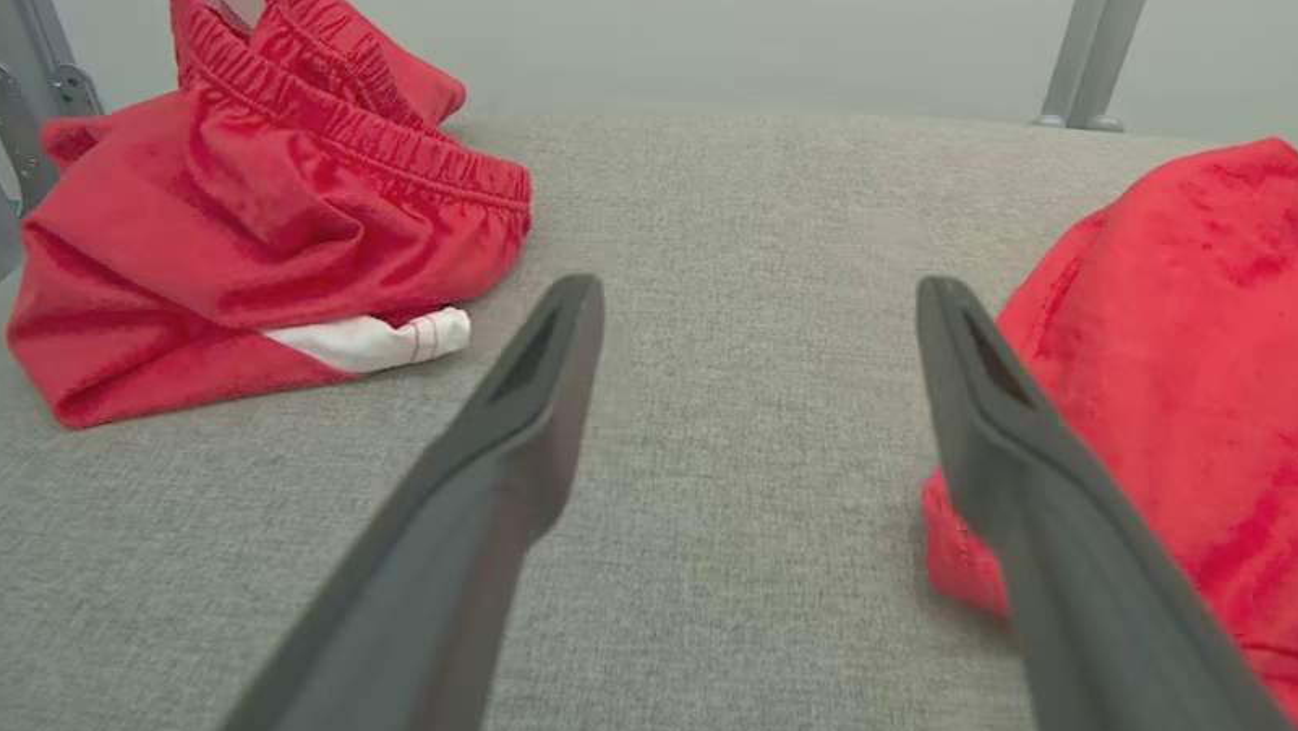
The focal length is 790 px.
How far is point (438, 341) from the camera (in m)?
0.242
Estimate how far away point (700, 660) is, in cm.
18.4
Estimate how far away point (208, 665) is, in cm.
17.6
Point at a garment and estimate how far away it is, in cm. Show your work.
Location: (269, 229)
Edge pixels: (157, 410), (374, 26)
Span in pixels = sqrt((374 - 157)^2 + (410 - 26)^2) = 441 px
Real span: about 14.0 cm
Depth = focal length * real span / span in pixels = 790 * 14.0 / 441 = 25.1 cm
